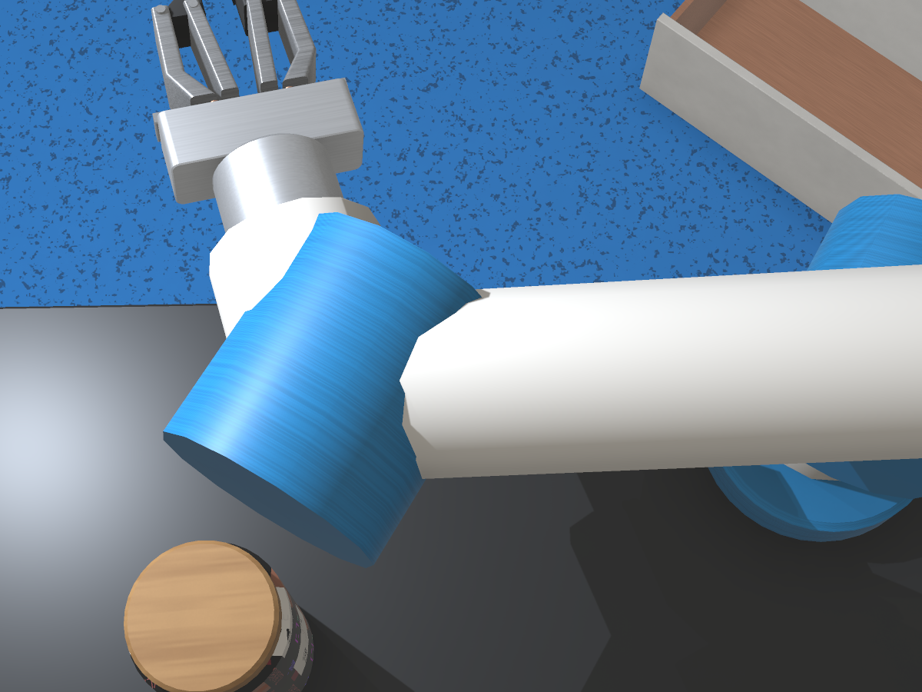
[INFO] camera-to-jar seen at (216, 623) distance: 610 mm
[INFO] point (260, 579)-point (872, 527) closer to camera: point (260, 579)
[INFO] nearer of point (164, 448) and point (506, 277): point (164, 448)
[INFO] point (408, 322) range from camera: 520 mm
